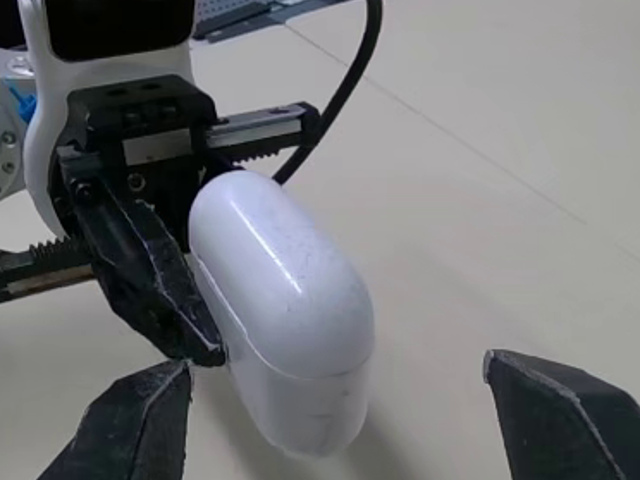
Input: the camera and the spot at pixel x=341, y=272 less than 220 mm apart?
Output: yes
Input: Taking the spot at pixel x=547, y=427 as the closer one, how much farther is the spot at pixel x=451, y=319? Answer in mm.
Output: 237
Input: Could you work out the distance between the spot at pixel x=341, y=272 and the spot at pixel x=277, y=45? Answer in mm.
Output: 570
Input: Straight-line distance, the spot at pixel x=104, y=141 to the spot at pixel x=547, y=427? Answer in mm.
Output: 135
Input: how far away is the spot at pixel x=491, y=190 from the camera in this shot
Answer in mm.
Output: 403
